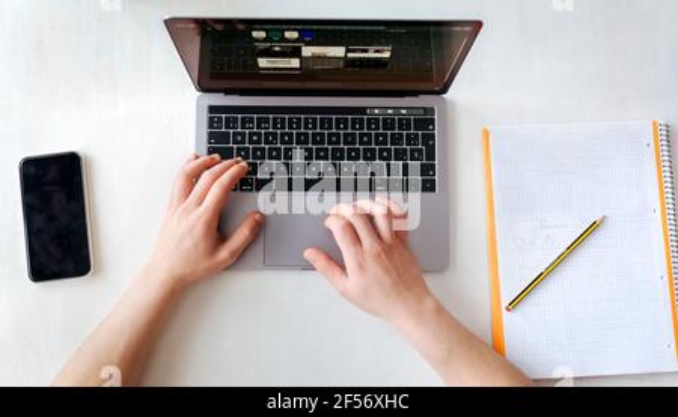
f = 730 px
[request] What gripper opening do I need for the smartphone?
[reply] Around 70 mm.
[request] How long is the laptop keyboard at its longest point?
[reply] Around 261 mm.
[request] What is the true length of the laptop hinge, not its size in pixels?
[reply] Around 226 mm.
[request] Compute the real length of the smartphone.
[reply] Around 143 mm.
